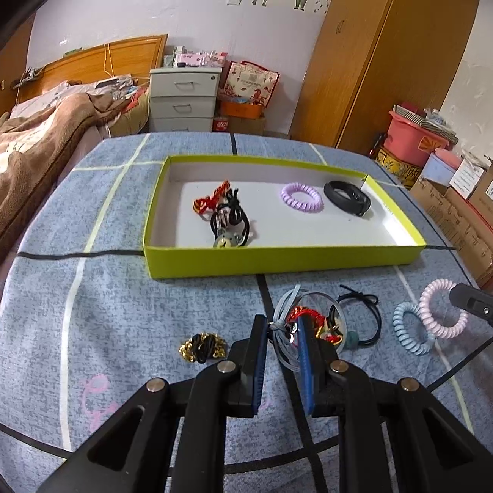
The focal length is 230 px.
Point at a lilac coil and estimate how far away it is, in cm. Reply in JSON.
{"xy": [315, 206], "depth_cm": 25.9}
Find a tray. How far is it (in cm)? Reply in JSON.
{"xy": [186, 180], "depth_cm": 25.0}
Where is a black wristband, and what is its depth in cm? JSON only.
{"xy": [357, 202], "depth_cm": 27.1}
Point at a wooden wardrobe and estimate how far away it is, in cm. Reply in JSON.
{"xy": [349, 82], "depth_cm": 85.0}
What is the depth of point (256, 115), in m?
1.374
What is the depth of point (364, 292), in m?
0.204
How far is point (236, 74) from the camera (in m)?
1.144
